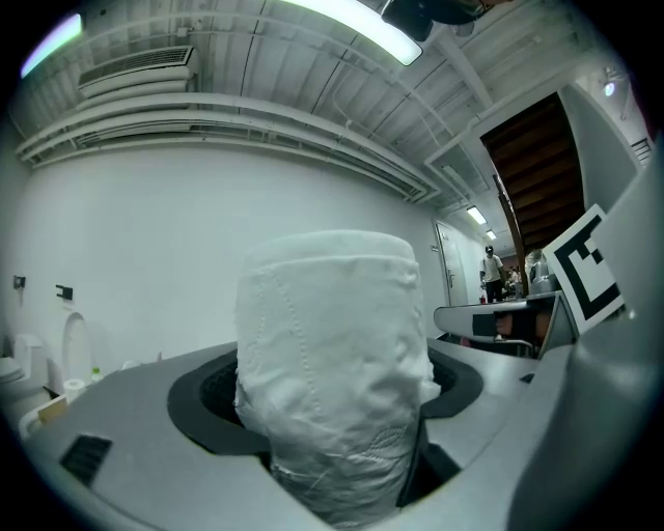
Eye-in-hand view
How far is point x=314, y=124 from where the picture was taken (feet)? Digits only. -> 3.8
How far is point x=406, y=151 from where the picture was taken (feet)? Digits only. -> 6.1
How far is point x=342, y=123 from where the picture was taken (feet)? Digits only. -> 4.8
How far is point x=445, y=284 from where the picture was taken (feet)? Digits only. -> 8.3
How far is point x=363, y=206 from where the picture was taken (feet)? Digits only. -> 6.2
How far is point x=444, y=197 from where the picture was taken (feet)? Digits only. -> 8.7
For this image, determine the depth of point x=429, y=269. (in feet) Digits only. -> 7.7
